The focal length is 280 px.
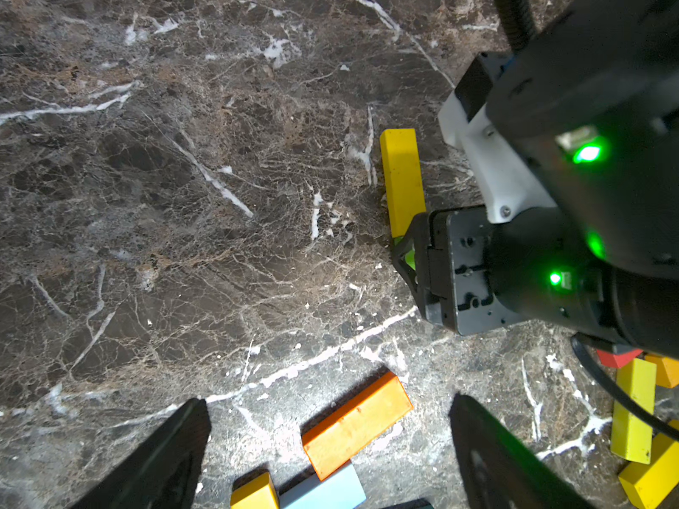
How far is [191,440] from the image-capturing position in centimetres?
8.4

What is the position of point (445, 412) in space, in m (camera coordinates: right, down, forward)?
(0.093, 0.131, 0.261)

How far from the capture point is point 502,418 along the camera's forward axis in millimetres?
274

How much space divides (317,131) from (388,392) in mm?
216

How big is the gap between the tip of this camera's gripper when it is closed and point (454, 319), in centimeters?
9.5

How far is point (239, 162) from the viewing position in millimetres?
234

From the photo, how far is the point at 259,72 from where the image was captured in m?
0.24

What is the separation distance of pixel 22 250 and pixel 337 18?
314 mm

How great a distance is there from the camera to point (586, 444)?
293 millimetres

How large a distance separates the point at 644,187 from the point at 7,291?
0.33 meters

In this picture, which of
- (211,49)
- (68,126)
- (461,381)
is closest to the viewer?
(68,126)

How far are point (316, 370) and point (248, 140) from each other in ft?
0.62

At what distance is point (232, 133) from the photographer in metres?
0.23

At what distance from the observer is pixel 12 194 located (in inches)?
7.63

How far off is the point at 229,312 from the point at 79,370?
0.11 m

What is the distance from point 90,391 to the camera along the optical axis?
0.647 ft

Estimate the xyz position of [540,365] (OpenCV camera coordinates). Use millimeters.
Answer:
(193, 100, 288)

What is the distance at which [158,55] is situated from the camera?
0.23m

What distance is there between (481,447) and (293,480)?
202mm

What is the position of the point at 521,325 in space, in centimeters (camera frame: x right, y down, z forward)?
(17.4, 6.4, 28.6)

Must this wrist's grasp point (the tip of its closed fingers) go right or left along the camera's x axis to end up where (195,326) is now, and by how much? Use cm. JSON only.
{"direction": "left", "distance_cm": 10.7}

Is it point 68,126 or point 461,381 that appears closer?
point 68,126

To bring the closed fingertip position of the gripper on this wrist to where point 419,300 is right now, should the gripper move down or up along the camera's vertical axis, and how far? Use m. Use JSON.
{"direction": "up", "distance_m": 0.020}

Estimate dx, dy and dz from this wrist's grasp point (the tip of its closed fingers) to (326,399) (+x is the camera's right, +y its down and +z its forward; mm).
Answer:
(-6, 63, 141)

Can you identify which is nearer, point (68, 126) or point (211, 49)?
point (68, 126)

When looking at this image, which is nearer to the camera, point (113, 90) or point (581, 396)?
point (113, 90)

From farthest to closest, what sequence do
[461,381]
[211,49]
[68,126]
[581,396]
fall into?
1. [581,396]
2. [461,381]
3. [211,49]
4. [68,126]
